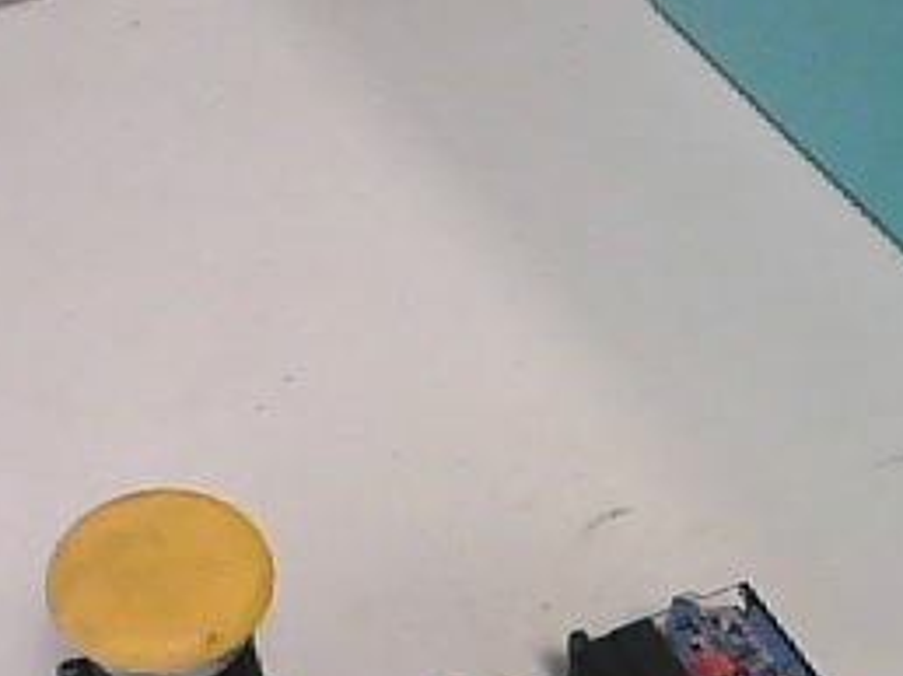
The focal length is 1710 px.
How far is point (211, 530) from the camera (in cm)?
28.5
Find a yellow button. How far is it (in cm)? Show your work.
Location: (162, 579)
Edge pixels: (47, 583), (271, 583)
Size in the image = 271 − 47 = 224 px
True size ≈ 3.6 cm
Depth = focal length × true size / size in the image = 1710 × 3.6 / 224 = 27.5 cm
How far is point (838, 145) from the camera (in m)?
0.458
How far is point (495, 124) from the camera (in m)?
0.472
